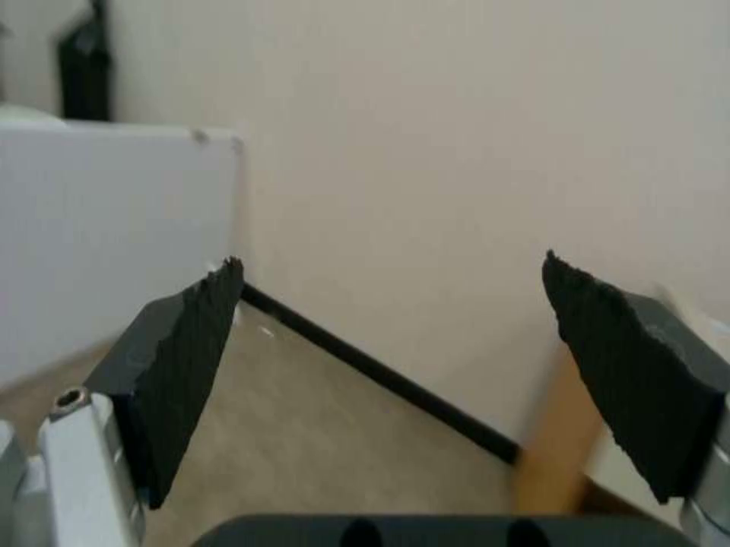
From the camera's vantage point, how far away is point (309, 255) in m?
1.13

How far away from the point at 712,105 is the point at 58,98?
1.86 metres

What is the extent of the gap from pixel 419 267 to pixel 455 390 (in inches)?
11.25

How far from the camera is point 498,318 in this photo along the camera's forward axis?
3.132 feet

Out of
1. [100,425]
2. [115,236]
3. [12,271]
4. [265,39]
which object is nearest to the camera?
[100,425]

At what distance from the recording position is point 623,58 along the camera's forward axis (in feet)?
2.45

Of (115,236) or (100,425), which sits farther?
(115,236)

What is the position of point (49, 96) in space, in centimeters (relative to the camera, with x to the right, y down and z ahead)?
(-123.7, -51.7, 142.0)

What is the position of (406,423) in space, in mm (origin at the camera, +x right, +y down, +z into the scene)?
(111, 315, 1033)

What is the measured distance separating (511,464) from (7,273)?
118.9 centimetres

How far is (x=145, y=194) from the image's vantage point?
0.88 meters

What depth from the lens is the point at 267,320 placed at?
1190 mm

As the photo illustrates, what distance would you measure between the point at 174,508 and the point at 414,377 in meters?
0.65

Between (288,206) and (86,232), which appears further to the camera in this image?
(288,206)

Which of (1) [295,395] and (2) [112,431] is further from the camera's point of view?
(1) [295,395]

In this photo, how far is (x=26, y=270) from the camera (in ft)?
2.29

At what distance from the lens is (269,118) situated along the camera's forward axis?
3.548 feet

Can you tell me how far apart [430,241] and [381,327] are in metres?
0.25

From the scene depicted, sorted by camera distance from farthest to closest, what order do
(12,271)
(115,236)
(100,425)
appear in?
(115,236) > (12,271) > (100,425)

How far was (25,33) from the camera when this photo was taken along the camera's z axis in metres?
1.40

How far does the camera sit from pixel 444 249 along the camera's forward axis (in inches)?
38.16

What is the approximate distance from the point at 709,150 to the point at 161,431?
0.99 m

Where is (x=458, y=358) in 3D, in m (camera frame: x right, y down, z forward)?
(0.253, 0.177, 1.021)
